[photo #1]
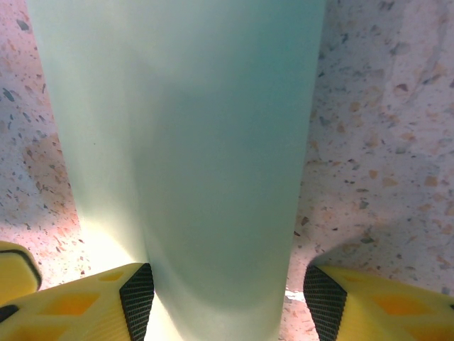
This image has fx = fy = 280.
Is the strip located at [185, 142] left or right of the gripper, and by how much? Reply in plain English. The side-to-side move that centers the gripper on the strip located at [185, 142] is 0.014m left.
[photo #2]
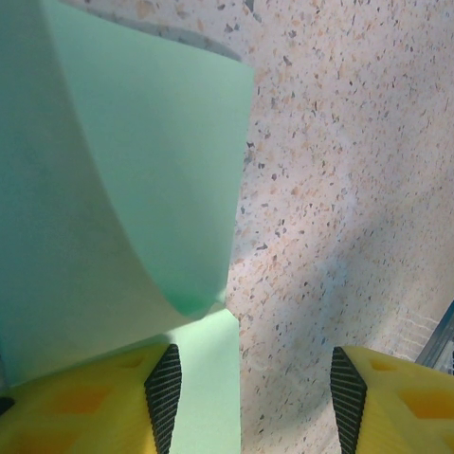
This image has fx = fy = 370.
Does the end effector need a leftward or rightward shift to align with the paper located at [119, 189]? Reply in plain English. Relative to the end effector, the paper located at [119, 189] falls on the left.
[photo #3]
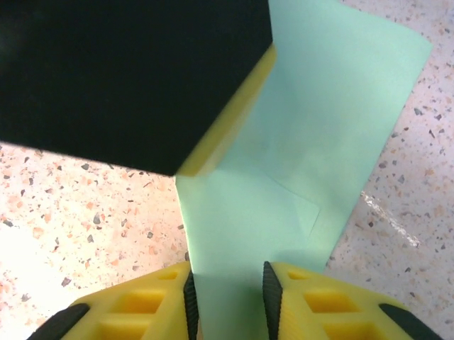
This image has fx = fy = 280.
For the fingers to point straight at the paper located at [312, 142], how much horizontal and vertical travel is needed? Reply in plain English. To aim the arm at the paper located at [312, 142], jog it 0.035m right and 0.030m up.
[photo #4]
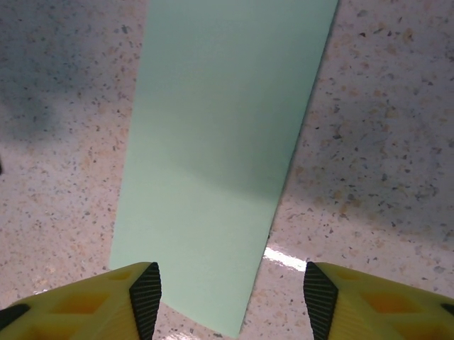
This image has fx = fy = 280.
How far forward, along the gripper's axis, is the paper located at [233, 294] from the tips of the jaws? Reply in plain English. Ignoring sideways offset, the paper located at [233, 294] is ahead of the fingertips along the approach axis by 0.041m.
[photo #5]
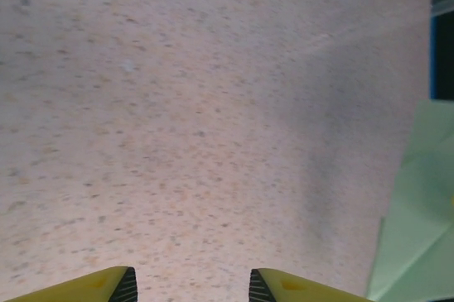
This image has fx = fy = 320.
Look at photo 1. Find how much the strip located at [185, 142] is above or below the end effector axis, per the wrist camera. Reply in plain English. Aligning the fingers with the strip located at [185, 142], as seen in the wrist camera, takes a vertical move of 0.044m up.
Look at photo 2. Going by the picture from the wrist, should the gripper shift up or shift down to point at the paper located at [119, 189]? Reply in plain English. Judging by the wrist camera, the tool tip reaches alignment with the paper located at [119, 189] by moving up.
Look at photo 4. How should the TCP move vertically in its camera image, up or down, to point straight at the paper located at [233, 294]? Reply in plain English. To face the paper located at [233, 294] head-on, the arm should shift in its camera frame down.
